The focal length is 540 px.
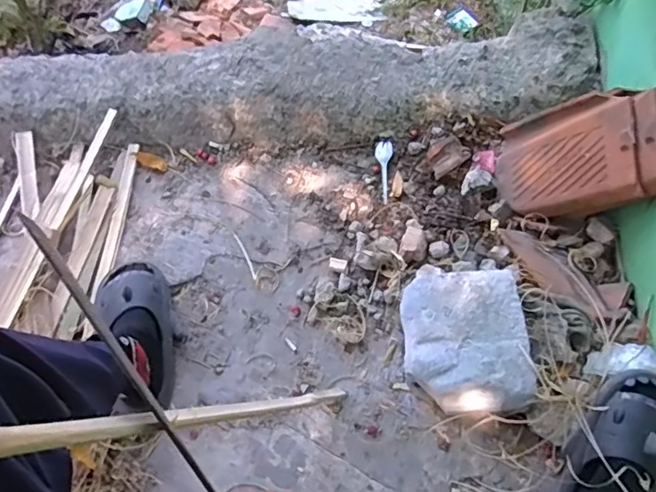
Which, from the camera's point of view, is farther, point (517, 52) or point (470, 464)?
point (517, 52)

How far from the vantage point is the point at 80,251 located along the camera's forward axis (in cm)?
107.5

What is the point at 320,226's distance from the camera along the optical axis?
3.695 feet

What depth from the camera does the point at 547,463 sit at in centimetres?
88.6

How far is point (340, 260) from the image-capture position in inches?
42.85

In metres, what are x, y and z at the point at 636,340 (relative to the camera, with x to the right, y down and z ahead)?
(0.531, 0.162, 0.927)

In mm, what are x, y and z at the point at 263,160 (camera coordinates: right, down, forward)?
(-144, -192, 1211)

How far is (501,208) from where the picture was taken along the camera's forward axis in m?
1.08

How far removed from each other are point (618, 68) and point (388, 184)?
0.51 meters

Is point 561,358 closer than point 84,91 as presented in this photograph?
Yes

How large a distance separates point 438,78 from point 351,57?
0.684 ft

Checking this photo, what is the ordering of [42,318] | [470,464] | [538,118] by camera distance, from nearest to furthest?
1. [470,464]
2. [42,318]
3. [538,118]

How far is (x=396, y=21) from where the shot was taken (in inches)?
77.78

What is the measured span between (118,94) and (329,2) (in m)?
1.23

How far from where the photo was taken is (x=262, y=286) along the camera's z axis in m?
1.07

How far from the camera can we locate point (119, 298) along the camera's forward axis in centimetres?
95.0

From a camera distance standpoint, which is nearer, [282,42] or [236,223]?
[236,223]

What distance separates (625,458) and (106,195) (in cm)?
104.5

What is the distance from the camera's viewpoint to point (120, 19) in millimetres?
2065

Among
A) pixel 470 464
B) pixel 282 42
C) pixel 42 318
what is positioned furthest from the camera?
pixel 282 42

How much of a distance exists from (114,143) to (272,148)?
13.72 inches

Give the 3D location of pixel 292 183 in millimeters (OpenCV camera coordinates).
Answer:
(-77, -137, 1181)

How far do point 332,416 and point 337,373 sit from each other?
0.07 meters
